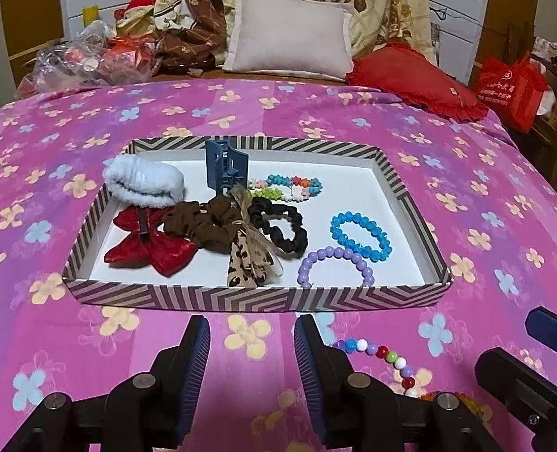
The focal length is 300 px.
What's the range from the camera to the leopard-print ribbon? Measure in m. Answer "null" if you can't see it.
0.224 m

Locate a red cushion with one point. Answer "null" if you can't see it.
418,80

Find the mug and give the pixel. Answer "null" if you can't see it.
null

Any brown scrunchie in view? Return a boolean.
true

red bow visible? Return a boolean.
true

